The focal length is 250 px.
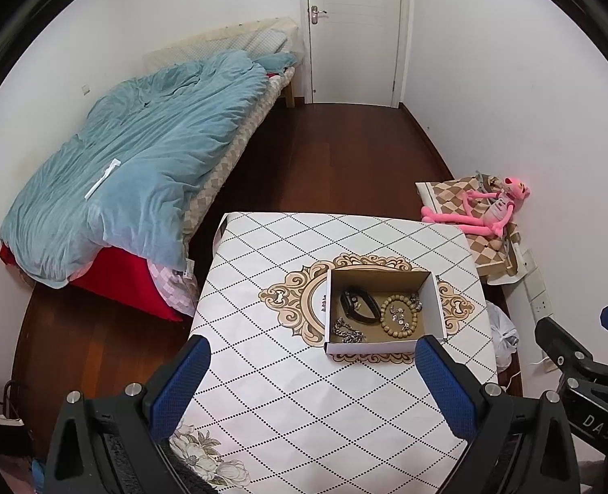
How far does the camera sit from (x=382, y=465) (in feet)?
0.826

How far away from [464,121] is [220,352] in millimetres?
1507

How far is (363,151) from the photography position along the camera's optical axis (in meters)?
1.588

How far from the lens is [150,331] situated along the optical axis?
88.1cm

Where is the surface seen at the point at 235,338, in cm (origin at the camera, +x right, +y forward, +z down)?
(-12.0, 40.1, 15.7)

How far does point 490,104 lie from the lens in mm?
766

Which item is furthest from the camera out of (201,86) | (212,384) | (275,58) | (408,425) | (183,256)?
(275,58)

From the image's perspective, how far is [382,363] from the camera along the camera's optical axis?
0.360m

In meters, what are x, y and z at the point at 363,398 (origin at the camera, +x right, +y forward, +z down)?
(0.092, 0.327, 0.233)

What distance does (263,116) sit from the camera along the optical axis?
1120mm

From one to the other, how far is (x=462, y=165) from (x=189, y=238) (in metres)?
1.375

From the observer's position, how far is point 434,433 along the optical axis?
272 mm

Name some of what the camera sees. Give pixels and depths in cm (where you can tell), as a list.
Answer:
- closed door (354, 41)
- wooden bead bracelet (400, 321)
- black band (359, 306)
- pink plush toy (484, 208): 85.6 cm
- shallow cardboard box (436, 304): 35.1 cm
- silver chain (347, 332)

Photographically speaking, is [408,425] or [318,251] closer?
[408,425]

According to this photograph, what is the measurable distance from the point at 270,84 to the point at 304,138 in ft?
1.723

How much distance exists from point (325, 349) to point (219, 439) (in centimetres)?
23.2

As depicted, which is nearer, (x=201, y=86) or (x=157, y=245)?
(x=157, y=245)

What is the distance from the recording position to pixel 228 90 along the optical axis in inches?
36.47
